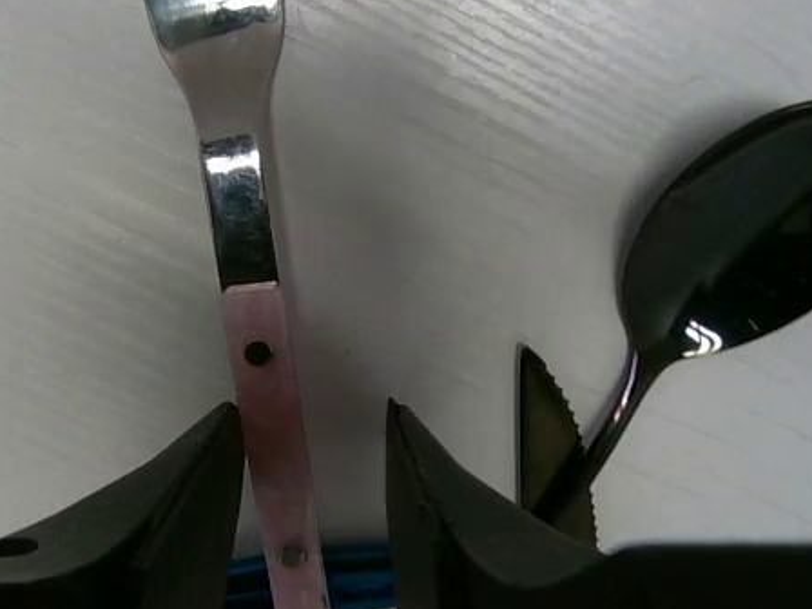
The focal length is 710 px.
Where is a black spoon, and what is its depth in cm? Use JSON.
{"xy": [791, 203], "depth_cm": 11.3}
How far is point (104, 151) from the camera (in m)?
0.131
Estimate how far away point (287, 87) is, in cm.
12.7
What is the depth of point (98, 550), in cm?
7.3
